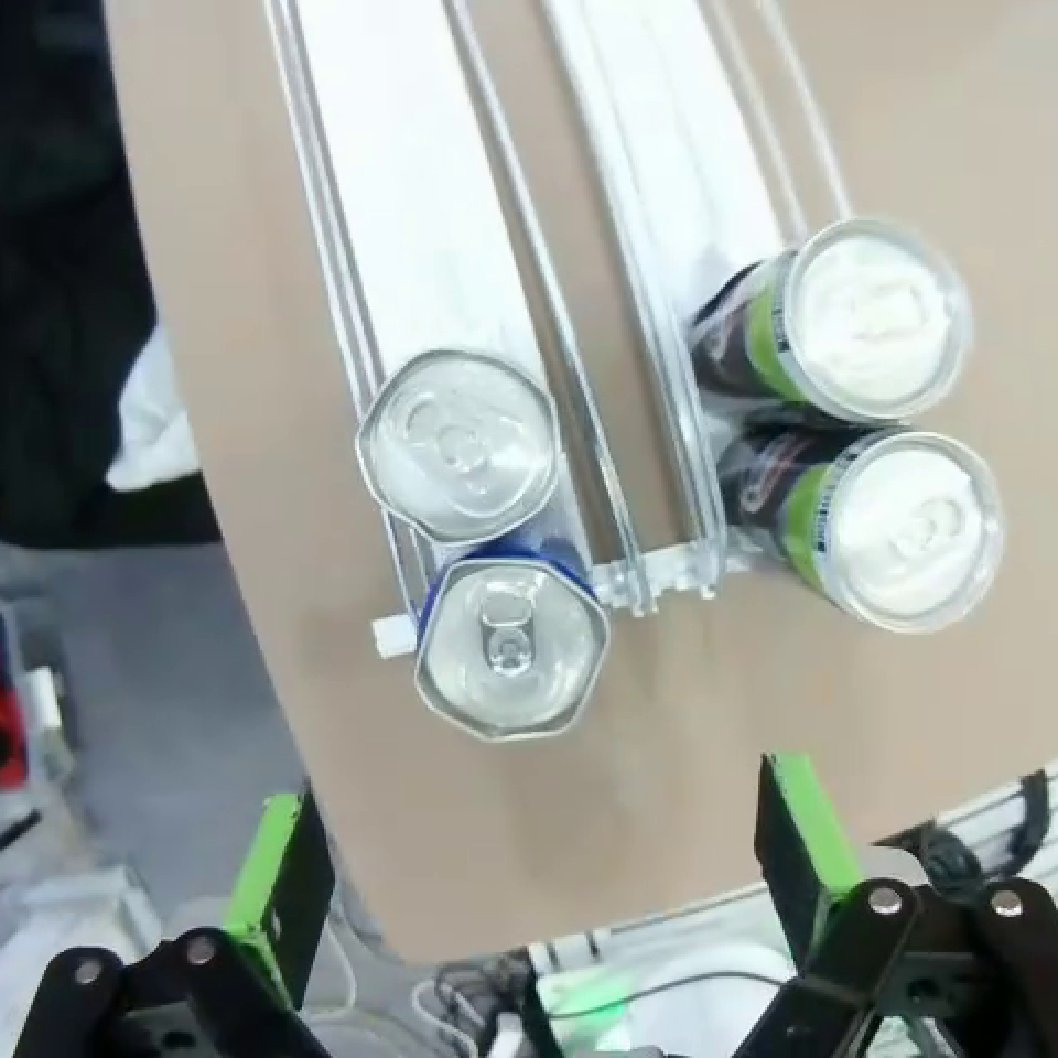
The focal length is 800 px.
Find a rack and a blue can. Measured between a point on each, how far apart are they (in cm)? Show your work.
Rack: pixel (413, 210), depth ~ 32.6 cm
Blue can: pixel (516, 629), depth ~ 20.6 cm
Difference across the image ~ 17.2 cm
Depth difference = 32.6 - 20.6 = 12.0 cm
Distance = sqrt(difference across the image**2 + depth difference**2) = sqrt(17.2**2 + 12.0**2) = 21.0 cm
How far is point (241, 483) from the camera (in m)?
0.348
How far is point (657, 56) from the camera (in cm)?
31.6
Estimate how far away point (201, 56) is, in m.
0.323
